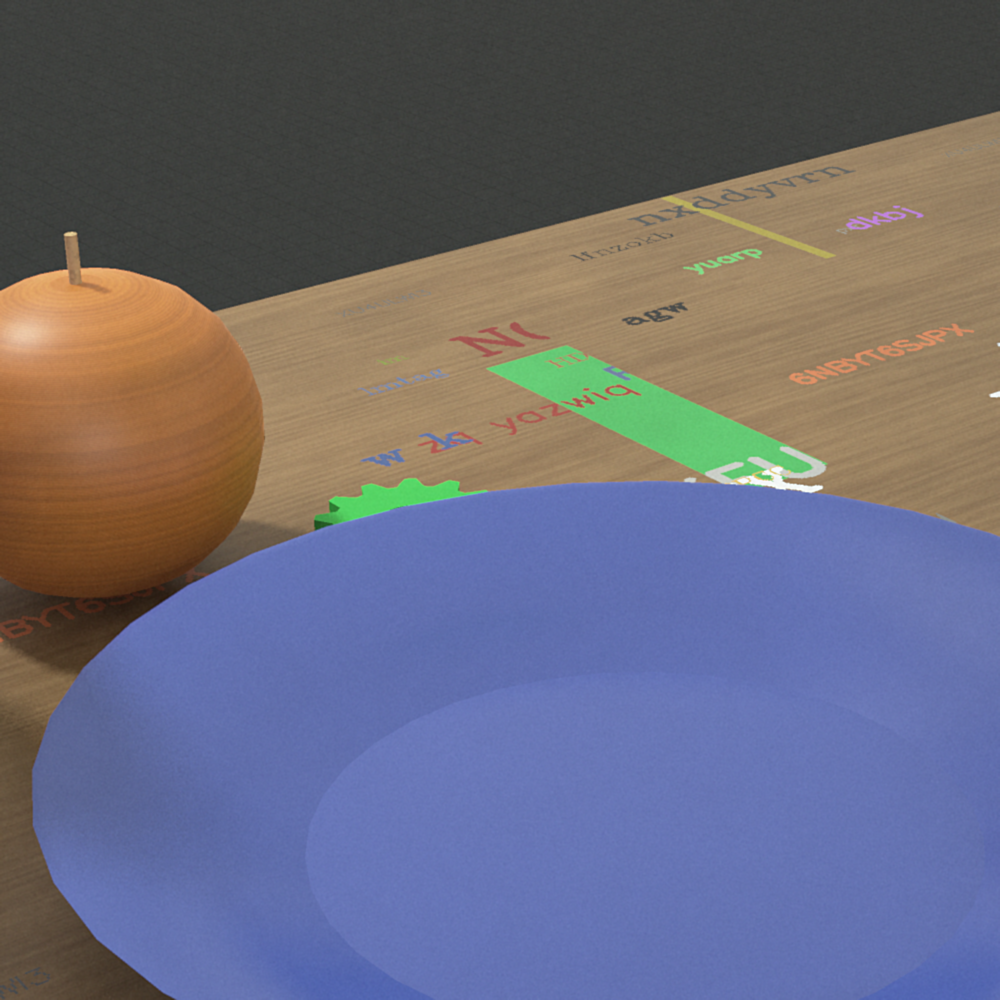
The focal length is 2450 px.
distance camera pixel (215, 365)
Report lengths in cm.
~48.5 centimetres
the depth at pixel (123, 717), in cm?
~41.9 centimetres
So how far away from us is pixel (33, 353) in this picture, in cm?
~47.2 centimetres
How far would I have to move to get from pixel (279, 600) to pixel (514, 851) in a straight line, in cm?
~7.9 centimetres
Please tell me the depth of pixel (809, 791) as seen from the camera. Report lengths in cm.
~42.2 centimetres
distance from camera to pixel (279, 600), in cm?
~45.9 centimetres
Estimate the distance that separates pixel (33, 353) and pixel (809, 791). Report lengths in cm.
~17.1 centimetres
